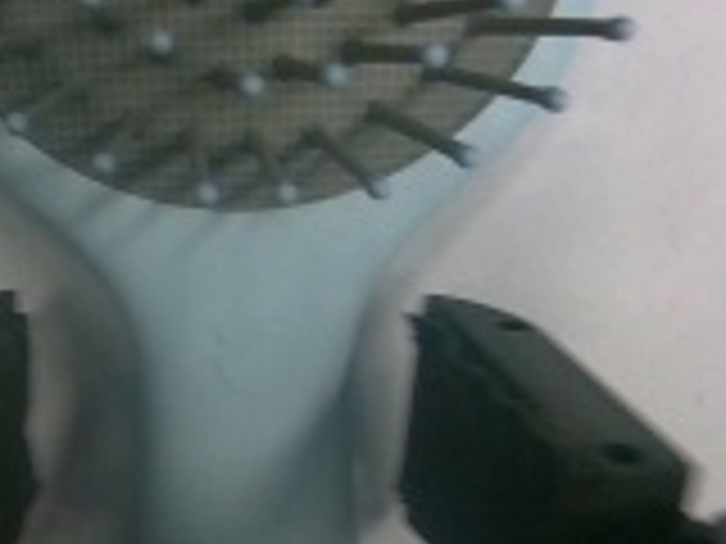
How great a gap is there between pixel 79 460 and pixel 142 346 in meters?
0.028

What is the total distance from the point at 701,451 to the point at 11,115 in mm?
88

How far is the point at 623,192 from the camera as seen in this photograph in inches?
4.77

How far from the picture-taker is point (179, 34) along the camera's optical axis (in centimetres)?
8.1

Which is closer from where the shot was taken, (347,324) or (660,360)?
(347,324)

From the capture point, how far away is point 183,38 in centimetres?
8.1

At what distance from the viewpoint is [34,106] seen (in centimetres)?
8.0

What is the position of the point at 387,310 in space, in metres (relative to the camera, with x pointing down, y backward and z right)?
(0.004, -0.115, 0.002)

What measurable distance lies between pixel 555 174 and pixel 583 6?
3.0cm

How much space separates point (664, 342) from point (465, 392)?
4.2 cm

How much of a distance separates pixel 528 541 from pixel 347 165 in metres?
0.033

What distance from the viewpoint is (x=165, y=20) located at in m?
0.081

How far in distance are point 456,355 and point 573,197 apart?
0.115ft

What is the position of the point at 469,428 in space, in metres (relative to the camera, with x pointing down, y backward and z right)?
(0.013, -0.088, 0.009)

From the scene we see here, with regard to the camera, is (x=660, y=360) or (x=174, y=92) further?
(x=660, y=360)

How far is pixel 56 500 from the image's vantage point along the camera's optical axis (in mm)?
106

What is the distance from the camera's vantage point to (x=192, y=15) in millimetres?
81

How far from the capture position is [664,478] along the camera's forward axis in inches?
2.90

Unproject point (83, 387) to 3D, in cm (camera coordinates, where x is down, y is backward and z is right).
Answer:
(1.3, -10.6, -3.1)

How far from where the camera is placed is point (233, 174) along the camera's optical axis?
3.32 inches
